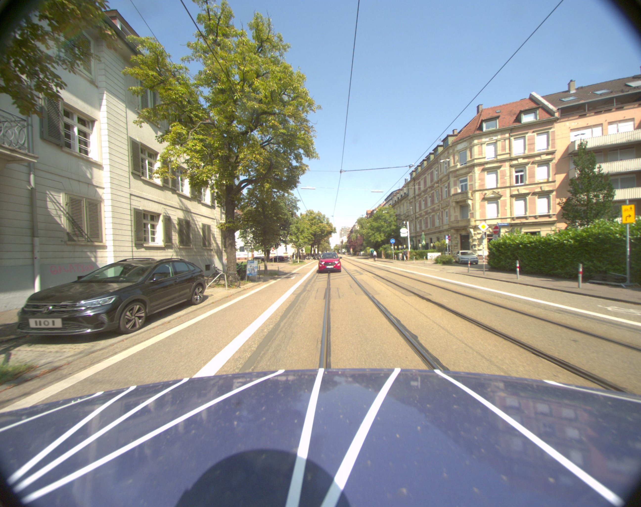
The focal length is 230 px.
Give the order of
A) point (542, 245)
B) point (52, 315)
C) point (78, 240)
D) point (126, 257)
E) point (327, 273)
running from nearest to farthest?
point (52, 315), point (78, 240), point (126, 257), point (542, 245), point (327, 273)

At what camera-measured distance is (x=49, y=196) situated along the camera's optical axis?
24.8 ft

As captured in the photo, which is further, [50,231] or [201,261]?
[201,261]

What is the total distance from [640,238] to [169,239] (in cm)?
2037

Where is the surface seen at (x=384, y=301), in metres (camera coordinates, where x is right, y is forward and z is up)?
(2.19, 7.81, -1.57)

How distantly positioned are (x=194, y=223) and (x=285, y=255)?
40907 mm

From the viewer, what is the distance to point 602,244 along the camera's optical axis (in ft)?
28.8

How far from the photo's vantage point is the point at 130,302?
4709 millimetres

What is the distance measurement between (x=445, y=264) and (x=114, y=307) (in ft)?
85.5

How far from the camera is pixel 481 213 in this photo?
27813mm

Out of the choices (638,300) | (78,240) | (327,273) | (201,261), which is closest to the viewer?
(638,300)

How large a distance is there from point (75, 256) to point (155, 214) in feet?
13.8

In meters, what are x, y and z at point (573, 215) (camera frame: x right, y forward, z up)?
(23.52, 21.07, 3.82)

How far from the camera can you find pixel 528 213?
26.1 meters

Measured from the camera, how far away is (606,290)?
8420mm

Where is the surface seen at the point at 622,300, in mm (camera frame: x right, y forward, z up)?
(9532, 7136, -1404)

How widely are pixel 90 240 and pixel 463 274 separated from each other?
2019 cm

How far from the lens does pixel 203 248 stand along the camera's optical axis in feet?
53.1

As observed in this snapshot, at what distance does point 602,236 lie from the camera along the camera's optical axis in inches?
352

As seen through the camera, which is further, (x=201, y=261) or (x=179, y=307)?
(x=201, y=261)

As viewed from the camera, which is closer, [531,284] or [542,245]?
[531,284]

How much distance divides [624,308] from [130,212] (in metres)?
18.1

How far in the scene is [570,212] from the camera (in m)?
21.4
